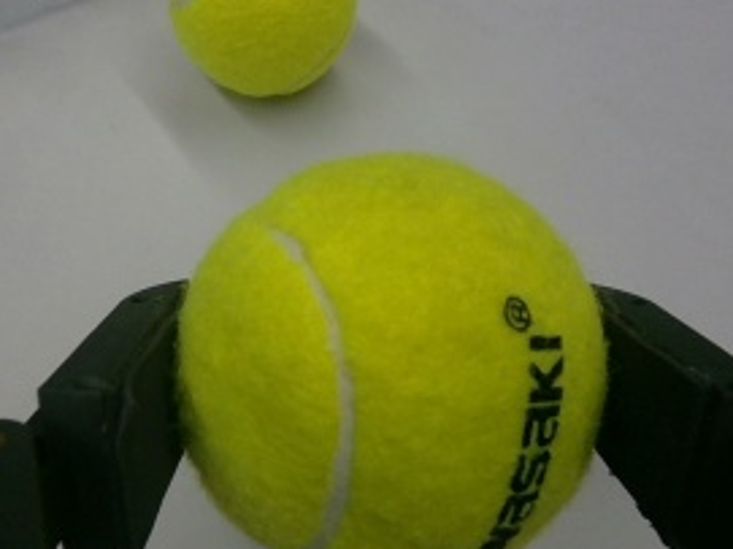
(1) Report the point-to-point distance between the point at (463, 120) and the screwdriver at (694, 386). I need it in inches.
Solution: not in frame
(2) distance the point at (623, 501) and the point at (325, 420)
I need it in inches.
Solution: roughly 5.2 in
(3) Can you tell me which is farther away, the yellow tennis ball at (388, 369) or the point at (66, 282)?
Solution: the point at (66, 282)
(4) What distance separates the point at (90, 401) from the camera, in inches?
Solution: roughly 2.5 in
